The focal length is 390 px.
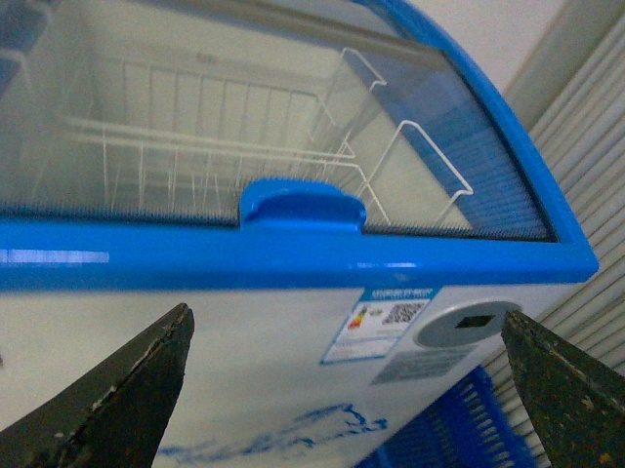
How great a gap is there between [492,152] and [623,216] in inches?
21.89

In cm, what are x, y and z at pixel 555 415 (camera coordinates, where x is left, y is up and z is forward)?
(-5.1, -3.7, 8.1)

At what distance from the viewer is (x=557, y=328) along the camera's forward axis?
33.69 inches

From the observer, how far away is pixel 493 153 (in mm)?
402

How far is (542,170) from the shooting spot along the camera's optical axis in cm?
37.7

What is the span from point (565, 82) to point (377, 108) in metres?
0.628

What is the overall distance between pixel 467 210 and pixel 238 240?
275 millimetres

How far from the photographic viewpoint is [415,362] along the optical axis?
363 millimetres

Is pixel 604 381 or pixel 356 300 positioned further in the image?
pixel 356 300

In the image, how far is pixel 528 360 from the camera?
89 mm

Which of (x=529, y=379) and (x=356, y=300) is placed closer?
(x=529, y=379)

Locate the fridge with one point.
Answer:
[196, 341]

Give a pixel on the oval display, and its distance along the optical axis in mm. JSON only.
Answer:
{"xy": [468, 323], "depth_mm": 330}

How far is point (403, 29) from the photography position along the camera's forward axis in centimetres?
53.9

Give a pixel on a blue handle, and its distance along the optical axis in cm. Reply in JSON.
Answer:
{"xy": [304, 205], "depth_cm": 23.3}

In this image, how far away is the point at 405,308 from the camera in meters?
0.286

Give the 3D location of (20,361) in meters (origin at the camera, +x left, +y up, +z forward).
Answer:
(0.164, -0.069, 0.217)

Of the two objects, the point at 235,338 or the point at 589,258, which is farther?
the point at 589,258

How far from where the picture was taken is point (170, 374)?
87 millimetres

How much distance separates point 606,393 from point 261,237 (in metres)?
0.171

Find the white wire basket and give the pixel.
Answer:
[245, 128]
